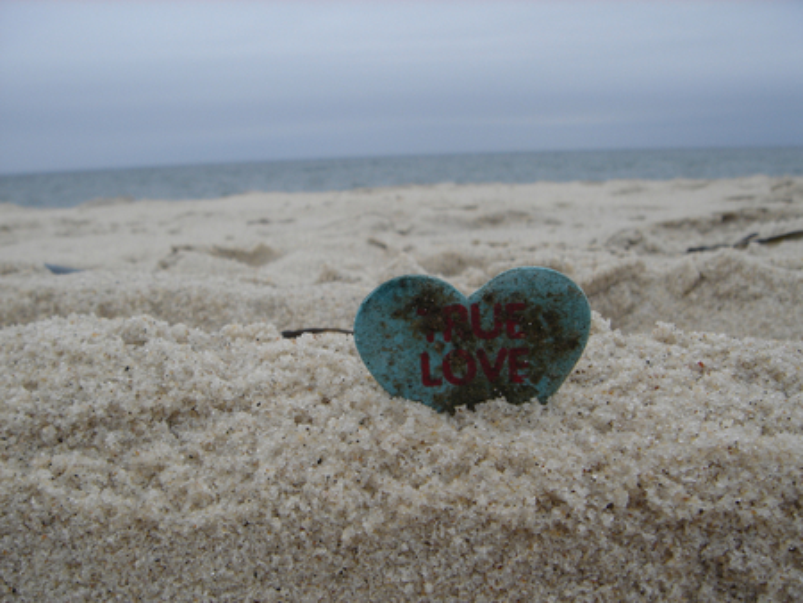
the heart-shaped stone at (473, 338) longest visible dimension (metres): 0.026
closest between the small twig at (314, 330) and the heart-shaped stone at (473, 338): heart-shaped stone
